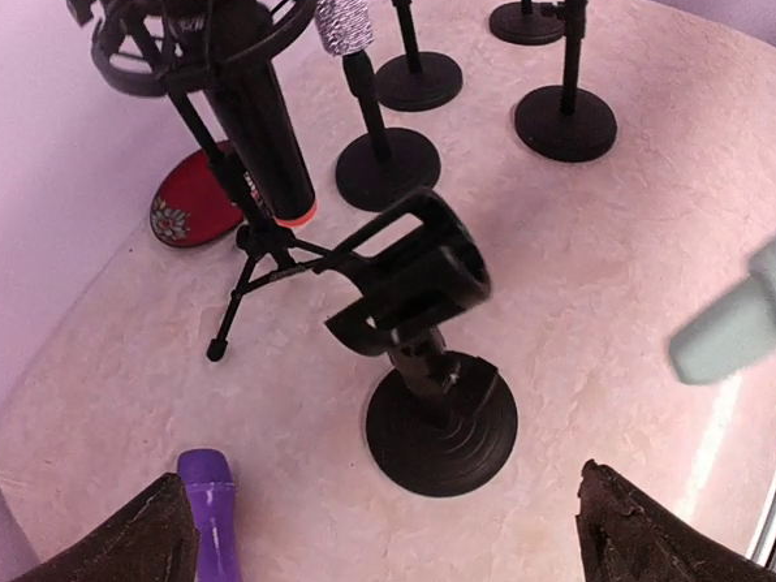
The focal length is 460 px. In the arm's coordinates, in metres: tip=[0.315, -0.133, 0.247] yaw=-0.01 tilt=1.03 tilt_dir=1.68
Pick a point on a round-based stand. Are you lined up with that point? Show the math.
Round-based stand: at (582, 136)
Spot straight below the gripper: (457, 518)
Error right in the picture ≈ 0.171 m
Error up in the picture ≈ 0.340 m
Picture right, in the arm's axes = (cos(yaw), sin(yaw)) = (cos(-0.01), sin(-0.01)) = (1.000, -0.010)
Picture up, in the arm's axes = (-sin(yaw), cos(yaw)) = (0.010, 1.000)
Move = error right * picture right + error up * picture up = 0.171 * (1.000, -0.010) + 0.340 * (0.010, 1.000) = (0.174, 0.338) m
New position = tip + move = (0.315, -0.133) + (0.174, 0.338) = (0.489, 0.205) m
Distance to move = sqrt(0.174^2 + 0.338^2) = 0.380 m
Lined up (within 0.02 m)? 0.380 >= 0.02, so no
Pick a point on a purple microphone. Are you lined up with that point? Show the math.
Purple microphone: at (203, 468)
Spot straight below the gripper: (457, 518)
Error right in the picture ≈ -0.181 m
Error up in the picture ≈ 0.035 m
Picture right, in the arm's axes = (cos(yaw), sin(yaw)) = (cos(-0.01), sin(-0.01)) = (1.000, -0.010)
Picture up, in the arm's axes = (-sin(yaw), cos(yaw)) = (0.010, 1.000)
Move = error right * picture right + error up * picture up = -0.181 * (1.000, -0.010) + 0.035 * (0.010, 1.000) = (-0.181, 0.037) m
New position = tip + move = (0.315, -0.133) + (-0.181, 0.037) = (0.134, -0.096) m
Distance to move = sqrt((-0.181)^2 + 0.037^2) = 0.185 m
Lined up (within 0.02 m)? 0.185 >= 0.02, so no
